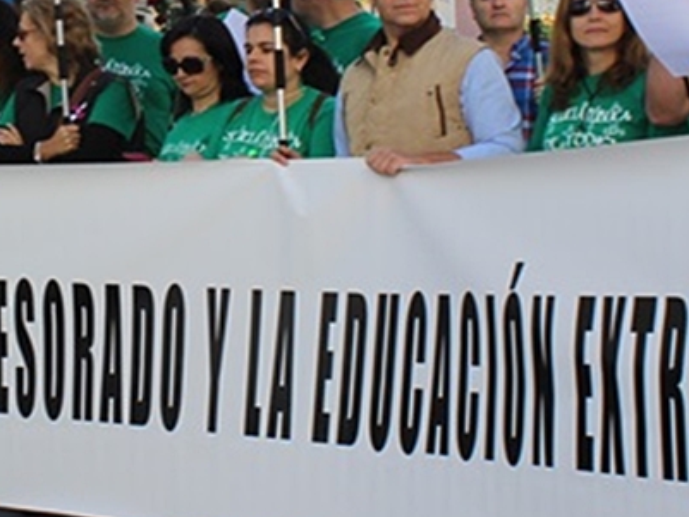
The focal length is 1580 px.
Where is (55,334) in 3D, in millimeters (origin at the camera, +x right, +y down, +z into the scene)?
(-895, 234, 4864)

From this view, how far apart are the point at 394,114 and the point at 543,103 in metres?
0.44

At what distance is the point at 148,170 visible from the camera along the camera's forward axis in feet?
15.2

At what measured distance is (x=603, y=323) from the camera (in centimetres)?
396

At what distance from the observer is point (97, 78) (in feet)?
18.7

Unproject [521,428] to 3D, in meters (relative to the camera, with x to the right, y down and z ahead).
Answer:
(0.45, 0.43, 4.10)

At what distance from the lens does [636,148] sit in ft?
12.7

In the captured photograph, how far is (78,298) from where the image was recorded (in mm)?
4823

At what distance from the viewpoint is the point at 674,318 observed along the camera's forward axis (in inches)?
152

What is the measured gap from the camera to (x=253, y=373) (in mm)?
4515

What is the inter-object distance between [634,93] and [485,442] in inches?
41.2

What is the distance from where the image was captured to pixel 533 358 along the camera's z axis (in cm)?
407

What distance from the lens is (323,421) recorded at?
4406 mm

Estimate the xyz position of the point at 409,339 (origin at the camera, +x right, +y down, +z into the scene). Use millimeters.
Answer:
(173, 215, 4277)

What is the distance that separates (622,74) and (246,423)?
4.74 feet

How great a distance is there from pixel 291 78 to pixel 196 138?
39 cm
